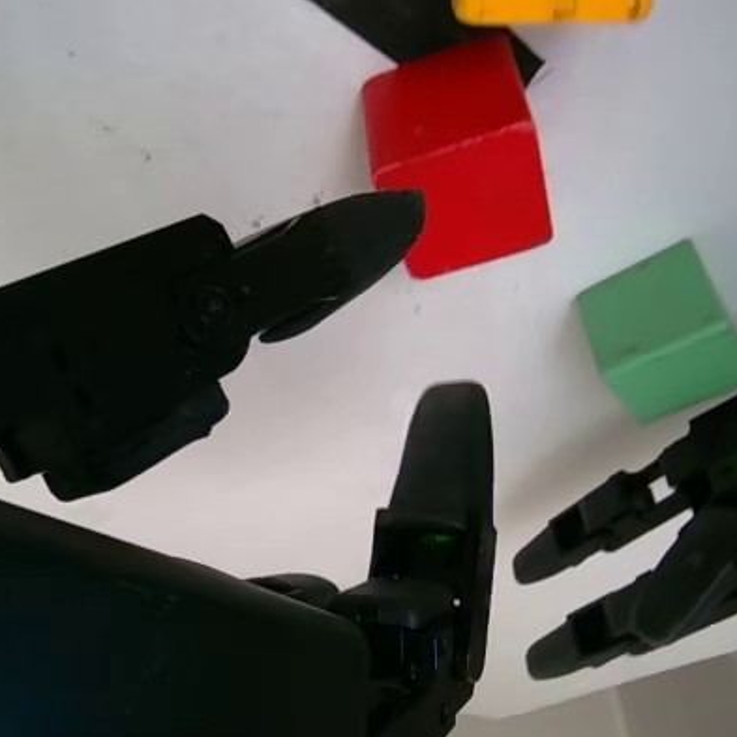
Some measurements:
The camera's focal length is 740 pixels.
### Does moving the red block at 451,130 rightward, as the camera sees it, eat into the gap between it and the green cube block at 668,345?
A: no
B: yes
B

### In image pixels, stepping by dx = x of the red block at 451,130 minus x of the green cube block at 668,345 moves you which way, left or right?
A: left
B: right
A

